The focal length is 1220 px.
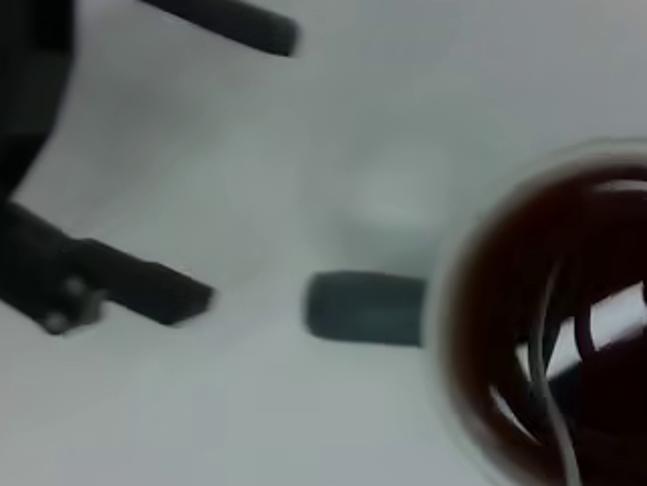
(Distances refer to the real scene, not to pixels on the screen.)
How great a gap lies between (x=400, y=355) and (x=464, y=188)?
50mm

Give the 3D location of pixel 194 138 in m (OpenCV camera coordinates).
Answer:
(-0.038, -0.031, 0.362)

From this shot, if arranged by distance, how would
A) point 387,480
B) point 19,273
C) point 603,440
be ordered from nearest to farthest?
point 19,273 → point 603,440 → point 387,480

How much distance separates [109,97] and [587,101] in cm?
14.1

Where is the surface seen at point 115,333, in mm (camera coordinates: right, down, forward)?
(-62, 27, 366)

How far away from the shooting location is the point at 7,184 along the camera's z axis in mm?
266

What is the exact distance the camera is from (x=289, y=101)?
35.4cm

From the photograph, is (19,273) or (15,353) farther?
(15,353)

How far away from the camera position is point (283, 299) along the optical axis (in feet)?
1.16

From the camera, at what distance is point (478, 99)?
1.114 feet

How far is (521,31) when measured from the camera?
13.28 inches

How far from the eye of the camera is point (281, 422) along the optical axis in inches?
13.83

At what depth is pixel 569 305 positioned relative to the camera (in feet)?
1.02

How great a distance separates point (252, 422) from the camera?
353 millimetres

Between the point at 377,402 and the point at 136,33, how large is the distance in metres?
0.13

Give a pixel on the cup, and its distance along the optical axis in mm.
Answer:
[625, 331], 305 mm

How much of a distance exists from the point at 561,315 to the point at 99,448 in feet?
0.48
